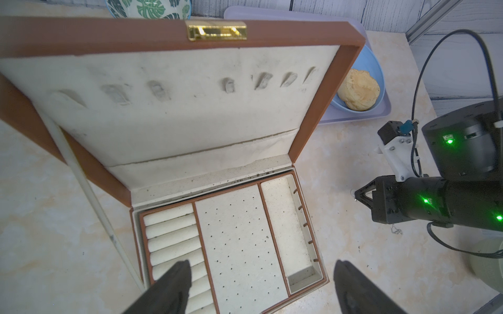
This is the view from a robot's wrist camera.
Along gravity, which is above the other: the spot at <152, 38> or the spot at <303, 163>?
the spot at <152, 38>
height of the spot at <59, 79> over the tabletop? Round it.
around 19cm
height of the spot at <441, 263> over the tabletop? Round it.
around 0cm
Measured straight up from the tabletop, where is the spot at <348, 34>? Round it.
around 22cm
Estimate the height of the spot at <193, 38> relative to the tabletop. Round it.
around 22cm
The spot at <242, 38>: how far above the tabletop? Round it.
around 22cm
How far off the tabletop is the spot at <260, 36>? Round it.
around 22cm
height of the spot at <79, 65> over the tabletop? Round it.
around 20cm
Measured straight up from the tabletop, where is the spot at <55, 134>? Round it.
around 16cm
